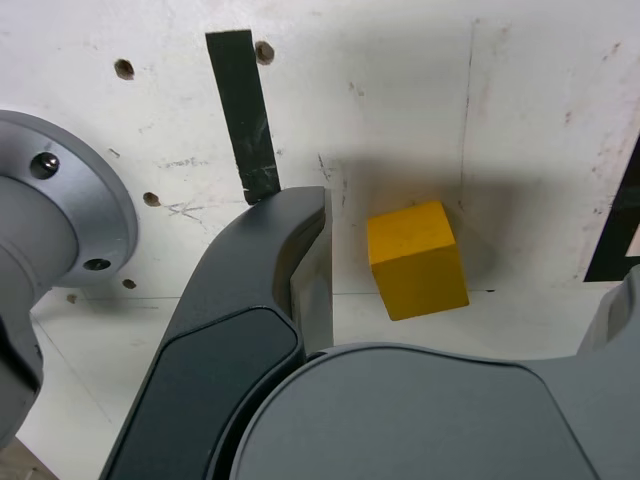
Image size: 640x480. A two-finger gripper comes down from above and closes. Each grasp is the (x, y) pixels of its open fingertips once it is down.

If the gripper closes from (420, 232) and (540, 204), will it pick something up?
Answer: No

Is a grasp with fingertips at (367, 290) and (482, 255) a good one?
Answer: Yes

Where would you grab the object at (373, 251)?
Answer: [[355, 261], [470, 231]]

